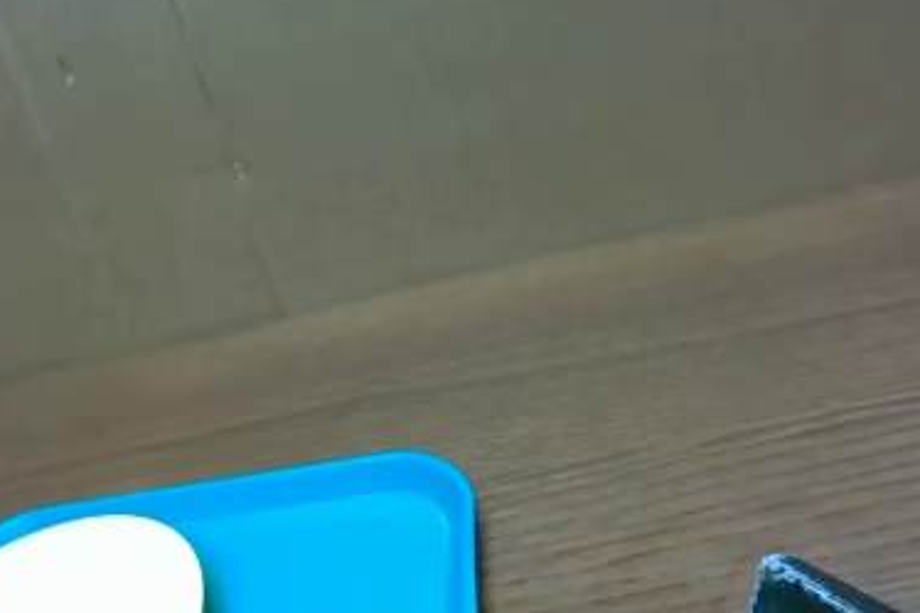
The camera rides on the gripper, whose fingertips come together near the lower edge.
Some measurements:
Robot, how far forward along the approach axis is the tray at <330, 540> from your fingertips?
[1] 0.114 metres [2] 0.235 metres
Answer:
2
Would you need to slide right to line up with the tray at <330, 540>?
[1] No [2] Yes
Answer:
1
